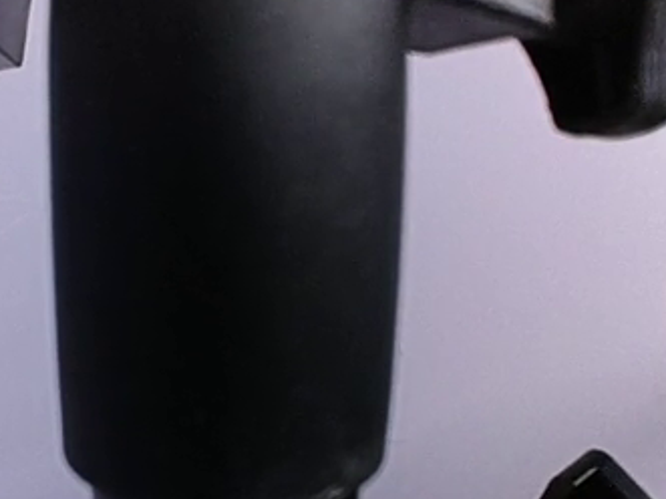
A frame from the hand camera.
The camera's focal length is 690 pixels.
Camera distance of pixel column 457, row 226? Answer: 59.7 centimetres
What's the distance from my viewpoint to pixel column 33, row 31? Answer: 48.1 centimetres
Is it the case that pixel column 186, row 489 is closer to the camera than pixel column 405, row 264? Answer: yes
Estimate the distance from the camera to pixel column 473, row 347. Answer: 60.0 centimetres
From the camera, how far is pixel column 566, row 212? Answer: 56.3 centimetres
